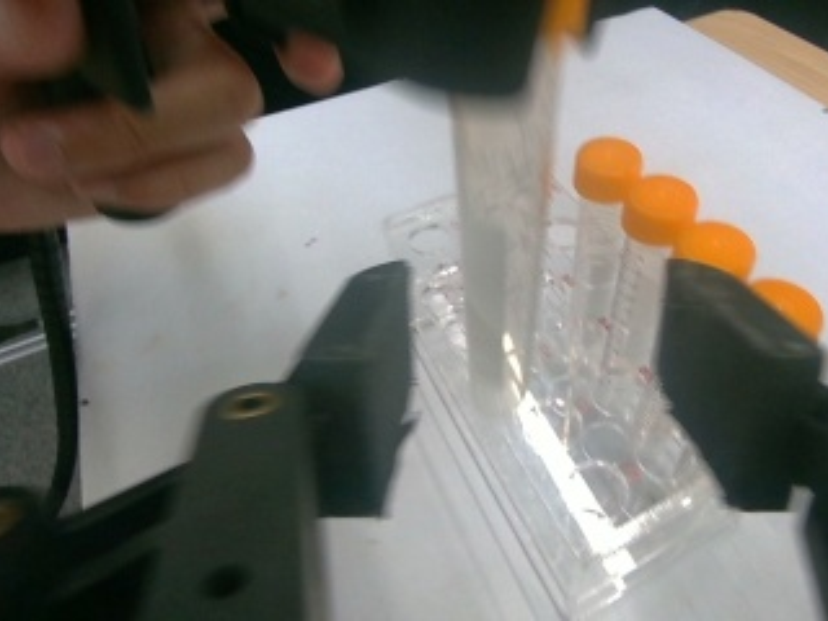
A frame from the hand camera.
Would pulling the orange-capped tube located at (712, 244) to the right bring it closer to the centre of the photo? no
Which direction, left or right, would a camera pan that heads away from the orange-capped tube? left
